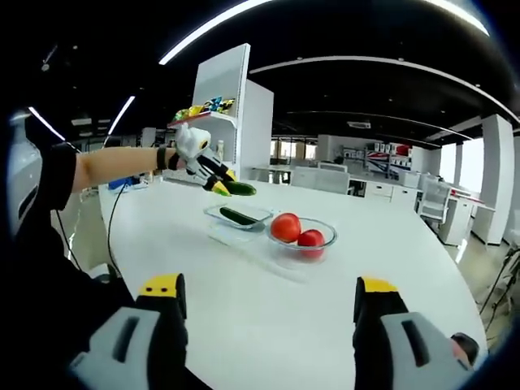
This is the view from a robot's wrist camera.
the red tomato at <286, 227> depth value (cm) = 37.6
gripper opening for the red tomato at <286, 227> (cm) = 6.7
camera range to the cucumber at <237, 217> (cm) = 52.9
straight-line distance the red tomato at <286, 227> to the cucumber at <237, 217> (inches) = 8.1
